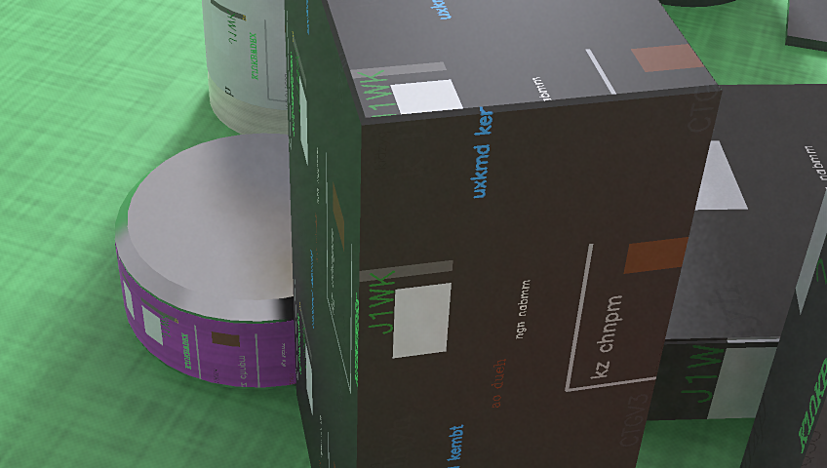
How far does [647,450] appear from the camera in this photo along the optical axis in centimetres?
35.9

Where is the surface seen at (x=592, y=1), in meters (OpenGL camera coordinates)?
(0.032, 0.041, -0.230)

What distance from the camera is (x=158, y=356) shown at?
1.218 ft

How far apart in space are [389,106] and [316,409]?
0.435 feet

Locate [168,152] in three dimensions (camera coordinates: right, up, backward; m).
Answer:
(-0.087, 0.029, -0.455)

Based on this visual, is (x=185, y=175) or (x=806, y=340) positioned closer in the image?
(x=806, y=340)

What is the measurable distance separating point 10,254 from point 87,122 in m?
0.074

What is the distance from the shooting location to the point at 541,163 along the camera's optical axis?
212 millimetres

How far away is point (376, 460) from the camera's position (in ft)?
0.828

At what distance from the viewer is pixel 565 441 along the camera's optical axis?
0.261 meters

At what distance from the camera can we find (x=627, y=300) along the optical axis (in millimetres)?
238

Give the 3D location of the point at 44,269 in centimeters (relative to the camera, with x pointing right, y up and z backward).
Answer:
(-11.6, -1.1, -40.6)

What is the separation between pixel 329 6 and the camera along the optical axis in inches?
8.85

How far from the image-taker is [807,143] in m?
0.419

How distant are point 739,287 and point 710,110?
0.531 feet

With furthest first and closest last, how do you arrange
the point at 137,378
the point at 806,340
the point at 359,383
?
the point at 137,378 > the point at 806,340 > the point at 359,383

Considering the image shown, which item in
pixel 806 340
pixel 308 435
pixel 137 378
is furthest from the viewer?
pixel 137 378

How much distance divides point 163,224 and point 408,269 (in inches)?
6.54

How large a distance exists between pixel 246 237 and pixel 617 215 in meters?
0.167

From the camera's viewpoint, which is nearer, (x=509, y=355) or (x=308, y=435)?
(x=509, y=355)

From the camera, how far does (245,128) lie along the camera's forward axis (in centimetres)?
46.2

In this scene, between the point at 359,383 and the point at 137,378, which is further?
the point at 137,378

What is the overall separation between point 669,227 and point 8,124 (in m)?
0.306
